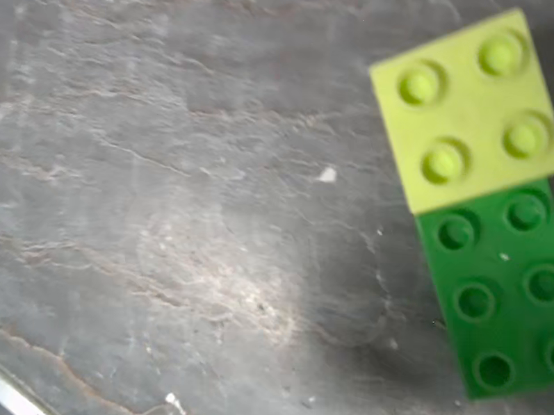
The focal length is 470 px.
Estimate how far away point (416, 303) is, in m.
0.139
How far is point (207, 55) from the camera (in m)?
0.154
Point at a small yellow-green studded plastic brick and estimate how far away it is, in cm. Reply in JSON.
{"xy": [462, 93], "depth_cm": 9.8}
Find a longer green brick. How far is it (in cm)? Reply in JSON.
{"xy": [494, 244], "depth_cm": 11.1}
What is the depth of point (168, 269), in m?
0.162
